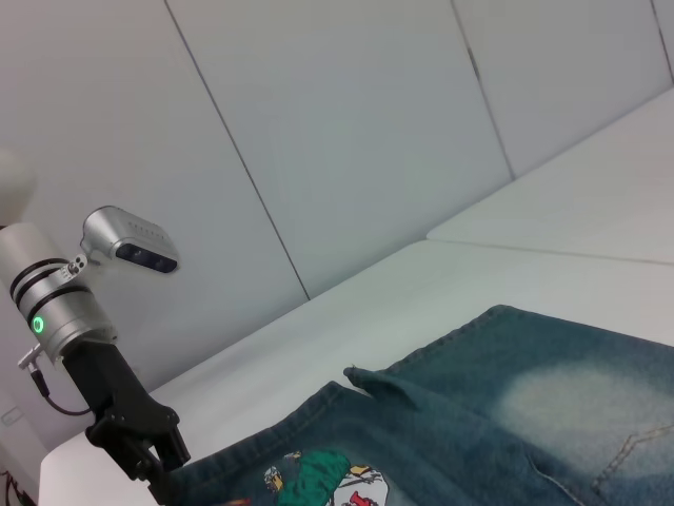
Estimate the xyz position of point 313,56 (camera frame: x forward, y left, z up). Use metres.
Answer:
(0.888, 0.042, 0.276)

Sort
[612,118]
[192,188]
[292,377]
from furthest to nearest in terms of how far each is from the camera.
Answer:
1. [612,118]
2. [192,188]
3. [292,377]

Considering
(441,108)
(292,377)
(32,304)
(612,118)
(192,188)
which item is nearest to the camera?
(32,304)

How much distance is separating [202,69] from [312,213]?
244 millimetres

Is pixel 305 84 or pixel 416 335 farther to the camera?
pixel 305 84

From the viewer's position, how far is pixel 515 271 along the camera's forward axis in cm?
70.2

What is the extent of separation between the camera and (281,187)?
0.90m

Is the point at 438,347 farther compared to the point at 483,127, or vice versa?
the point at 483,127

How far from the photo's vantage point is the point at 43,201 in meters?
0.79

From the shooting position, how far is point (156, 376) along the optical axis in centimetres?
87.6

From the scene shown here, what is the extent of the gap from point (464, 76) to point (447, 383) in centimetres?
58.9

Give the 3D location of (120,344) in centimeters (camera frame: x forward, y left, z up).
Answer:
(85.1, 29.5, -11.8)

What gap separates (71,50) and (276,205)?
31.8 centimetres

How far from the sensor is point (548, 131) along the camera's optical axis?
105.2 centimetres

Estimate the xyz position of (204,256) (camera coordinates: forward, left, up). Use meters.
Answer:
(0.875, 0.190, -0.002)

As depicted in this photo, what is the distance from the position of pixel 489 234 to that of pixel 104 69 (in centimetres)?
53.0

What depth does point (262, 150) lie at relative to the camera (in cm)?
88.2

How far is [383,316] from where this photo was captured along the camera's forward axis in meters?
0.75

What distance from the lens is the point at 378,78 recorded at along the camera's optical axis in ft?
3.05

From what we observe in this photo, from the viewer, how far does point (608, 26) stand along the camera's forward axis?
3.497ft

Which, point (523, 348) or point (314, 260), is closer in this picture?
point (523, 348)

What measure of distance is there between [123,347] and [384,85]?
51.7 centimetres

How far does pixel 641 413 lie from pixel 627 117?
0.82 m
